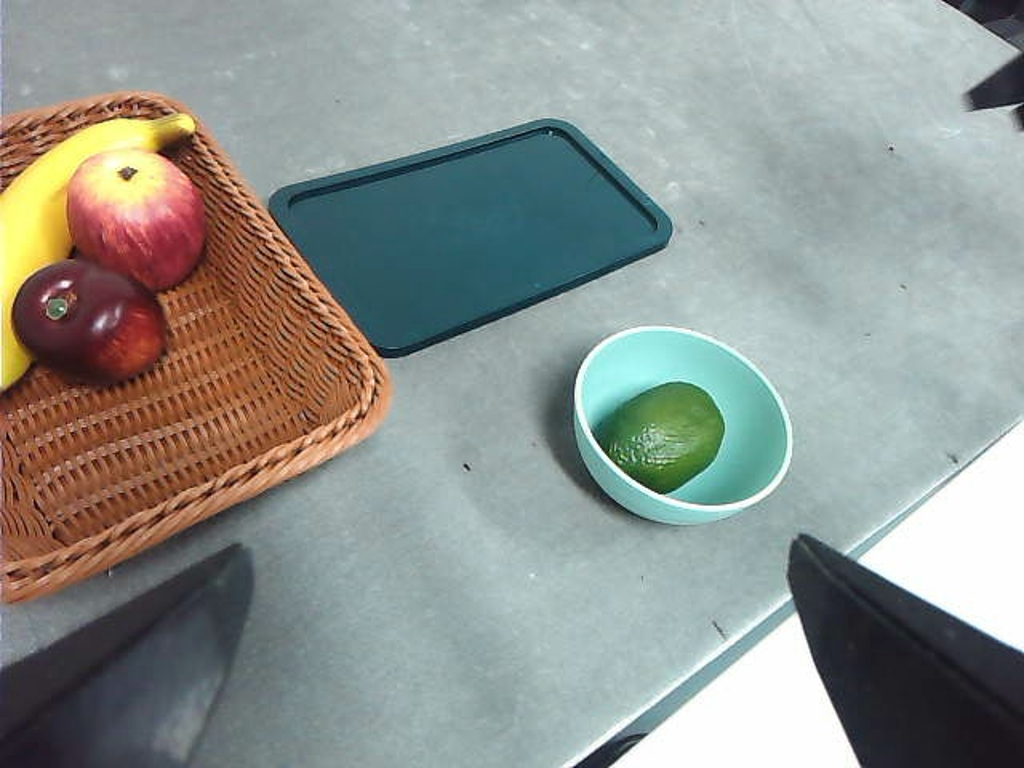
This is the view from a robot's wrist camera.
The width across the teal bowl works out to 12.0cm.
